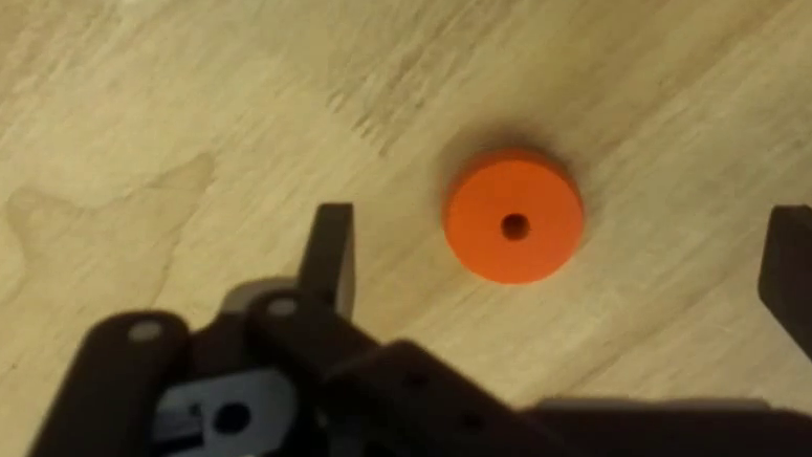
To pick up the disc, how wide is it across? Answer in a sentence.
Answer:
The disc measures 3.6cm across.
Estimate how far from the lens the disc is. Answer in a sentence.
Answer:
From where the picture was taken, the disc is about 20.0cm away.
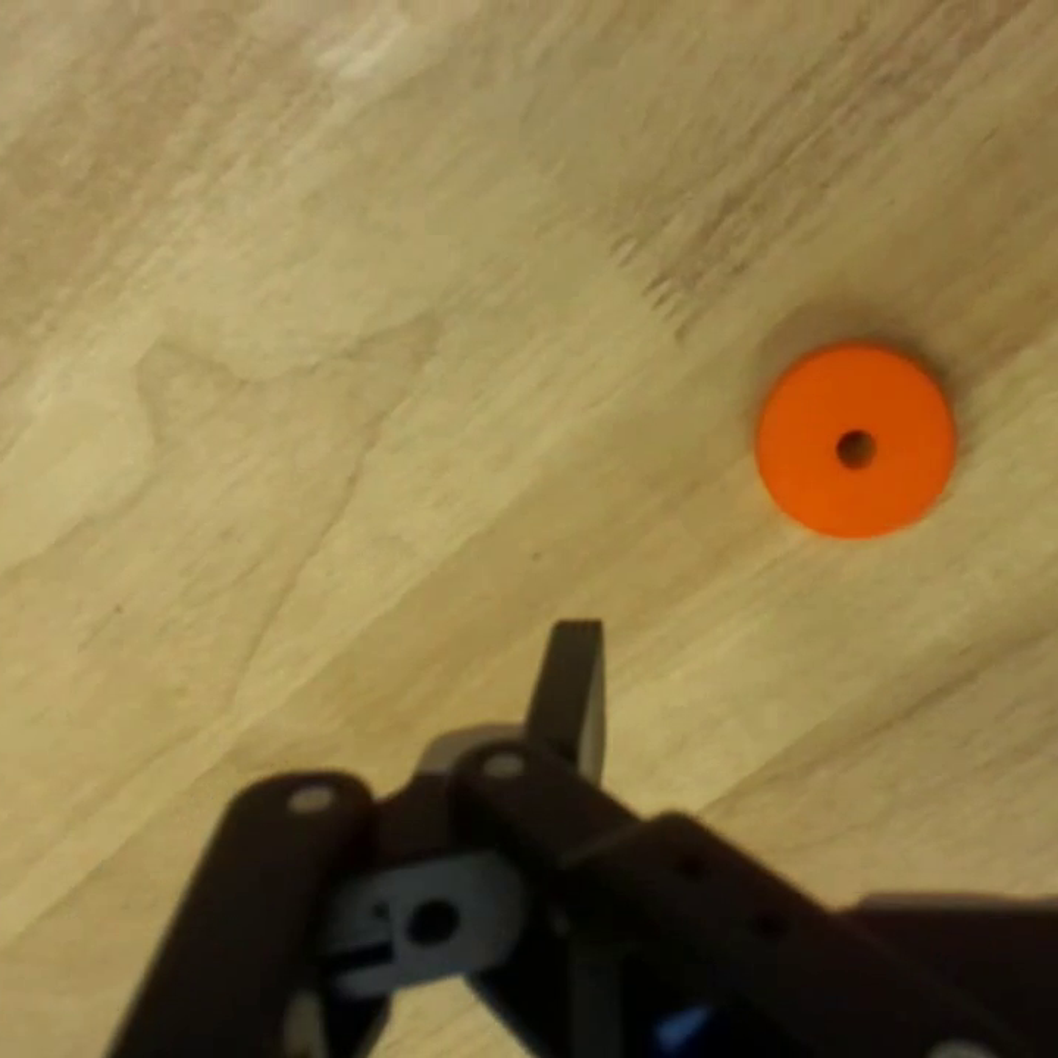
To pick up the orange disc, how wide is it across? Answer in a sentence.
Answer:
The orange disc measures 3.6cm across.
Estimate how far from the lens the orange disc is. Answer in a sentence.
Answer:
From where the picture was taken, the orange disc is about 19.4cm away.
